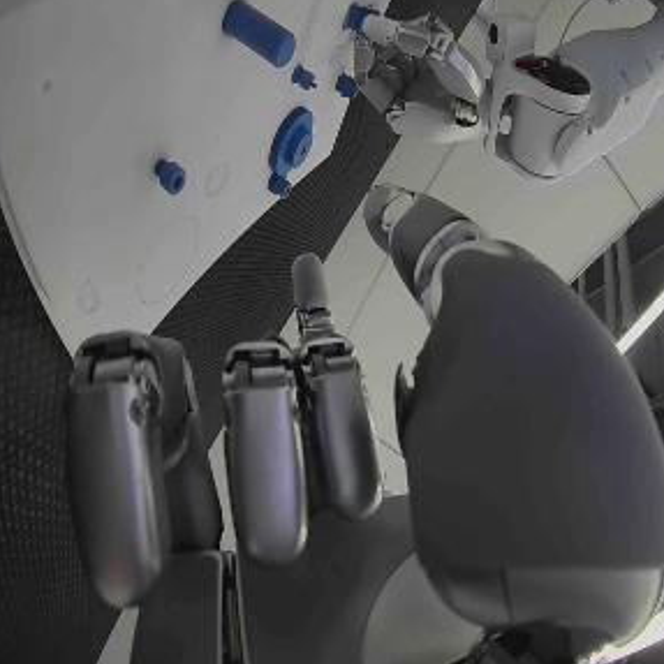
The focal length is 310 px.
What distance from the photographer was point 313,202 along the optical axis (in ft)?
1.872

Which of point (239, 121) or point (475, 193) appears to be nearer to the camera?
point (239, 121)

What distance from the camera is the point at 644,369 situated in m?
1.887

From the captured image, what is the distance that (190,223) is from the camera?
0.233 m

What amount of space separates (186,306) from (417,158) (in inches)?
61.90

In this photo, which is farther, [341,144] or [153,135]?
[341,144]

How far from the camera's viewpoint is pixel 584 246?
1.258 m

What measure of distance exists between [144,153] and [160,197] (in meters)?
0.038

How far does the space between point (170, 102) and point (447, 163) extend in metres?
1.608

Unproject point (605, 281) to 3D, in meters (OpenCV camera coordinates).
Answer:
(2.398, -0.355, 2.050)

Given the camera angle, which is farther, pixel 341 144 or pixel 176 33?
pixel 341 144

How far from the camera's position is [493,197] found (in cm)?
141.8

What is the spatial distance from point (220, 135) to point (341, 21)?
0.150 meters

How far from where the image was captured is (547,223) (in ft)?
4.315

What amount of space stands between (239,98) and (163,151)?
2.72 inches

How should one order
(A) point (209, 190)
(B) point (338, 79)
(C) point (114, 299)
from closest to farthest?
(C) point (114, 299)
(A) point (209, 190)
(B) point (338, 79)

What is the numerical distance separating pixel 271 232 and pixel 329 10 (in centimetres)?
27.0

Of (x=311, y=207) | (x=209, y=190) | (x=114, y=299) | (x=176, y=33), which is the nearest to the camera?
(x=176, y=33)

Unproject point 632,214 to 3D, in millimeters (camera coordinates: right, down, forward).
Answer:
(1464, -473, 1018)

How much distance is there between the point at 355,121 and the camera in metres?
0.506

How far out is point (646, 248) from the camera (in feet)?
6.127

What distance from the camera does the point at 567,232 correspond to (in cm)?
127.3

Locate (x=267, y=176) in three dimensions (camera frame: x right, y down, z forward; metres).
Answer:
(-0.072, -0.130, 0.318)
